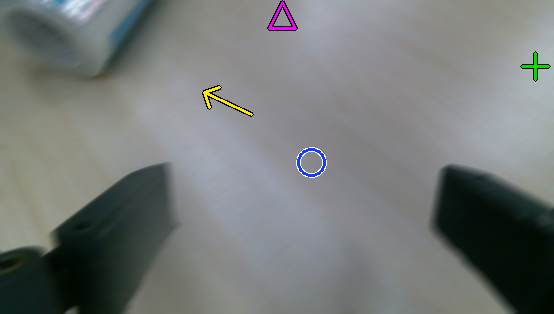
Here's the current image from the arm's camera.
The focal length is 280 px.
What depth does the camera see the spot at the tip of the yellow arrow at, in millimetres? 181 millimetres
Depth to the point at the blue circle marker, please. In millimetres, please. 161 millimetres
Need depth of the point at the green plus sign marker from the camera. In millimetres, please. 211 millimetres
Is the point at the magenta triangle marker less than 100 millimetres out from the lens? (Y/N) N
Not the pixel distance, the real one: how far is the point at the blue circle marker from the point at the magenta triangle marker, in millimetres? 132 millimetres
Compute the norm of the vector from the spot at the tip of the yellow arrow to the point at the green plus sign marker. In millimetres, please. 243 millimetres
